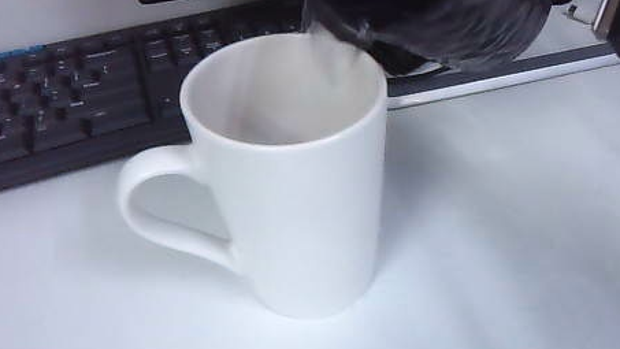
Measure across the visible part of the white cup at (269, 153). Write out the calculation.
Physical span ~ 10.3 cm
Opposite edges: (179, 102), (379, 216)
Span in pixels = sqrt((379 - 179)**2 + (216 - 102)**2) = 230 px
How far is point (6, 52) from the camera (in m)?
0.462
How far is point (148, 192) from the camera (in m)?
0.394
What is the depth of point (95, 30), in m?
0.488
